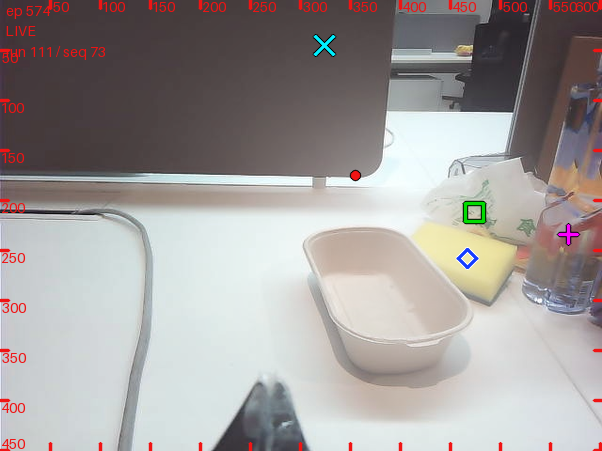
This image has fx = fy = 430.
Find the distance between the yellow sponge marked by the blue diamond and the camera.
41.9 centimeters
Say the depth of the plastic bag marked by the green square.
49.7 centimeters
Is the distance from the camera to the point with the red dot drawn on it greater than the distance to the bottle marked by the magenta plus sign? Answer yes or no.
Yes
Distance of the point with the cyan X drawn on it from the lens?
59.6 centimeters
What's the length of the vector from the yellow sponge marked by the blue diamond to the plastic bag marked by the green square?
9.9 centimeters
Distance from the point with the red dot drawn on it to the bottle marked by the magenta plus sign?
35.7 centimeters
